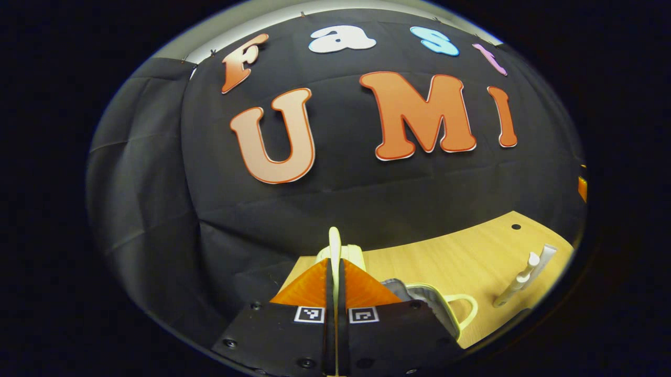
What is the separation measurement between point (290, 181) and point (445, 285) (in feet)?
2.056

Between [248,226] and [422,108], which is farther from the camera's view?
[248,226]

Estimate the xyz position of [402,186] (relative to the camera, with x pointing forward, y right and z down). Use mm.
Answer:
(528, 225, -17)

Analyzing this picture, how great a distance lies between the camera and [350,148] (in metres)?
0.500

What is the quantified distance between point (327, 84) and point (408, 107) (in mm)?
265

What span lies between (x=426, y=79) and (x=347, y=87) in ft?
0.909

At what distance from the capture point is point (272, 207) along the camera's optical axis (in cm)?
61.2

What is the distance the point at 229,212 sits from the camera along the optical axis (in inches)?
25.45

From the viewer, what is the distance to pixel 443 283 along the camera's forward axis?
343 millimetres

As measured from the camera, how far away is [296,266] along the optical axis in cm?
61.8

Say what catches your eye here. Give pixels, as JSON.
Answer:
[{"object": "bottle", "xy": [516, 287]}, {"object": "pale handle", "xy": [334, 245]}]

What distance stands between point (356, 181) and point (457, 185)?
0.387m

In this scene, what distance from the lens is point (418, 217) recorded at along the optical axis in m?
0.568

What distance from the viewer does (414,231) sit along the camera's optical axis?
591mm

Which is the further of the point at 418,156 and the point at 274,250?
the point at 274,250

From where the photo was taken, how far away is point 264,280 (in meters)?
0.683

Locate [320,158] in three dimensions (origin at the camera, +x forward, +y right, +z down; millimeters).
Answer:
(522, -49, -118)

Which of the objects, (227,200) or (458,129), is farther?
(227,200)
